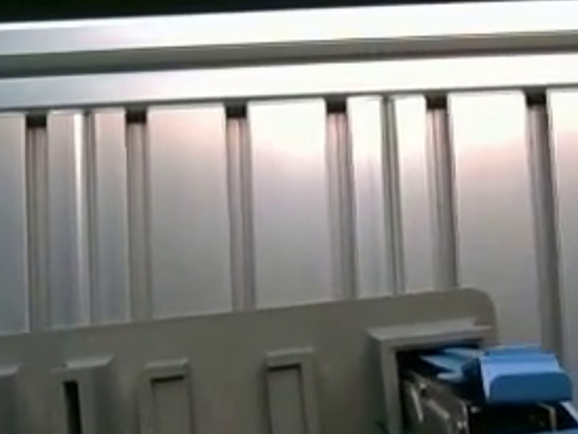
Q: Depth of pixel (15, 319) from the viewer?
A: Pixel (15, 319) sits about 330 mm away.
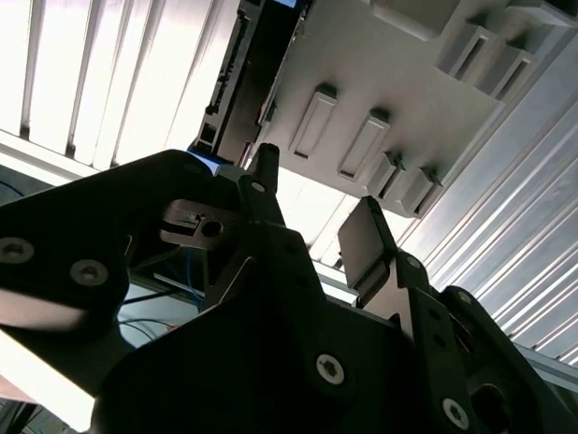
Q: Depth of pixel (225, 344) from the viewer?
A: Pixel (225, 344) sits about 69 mm away.
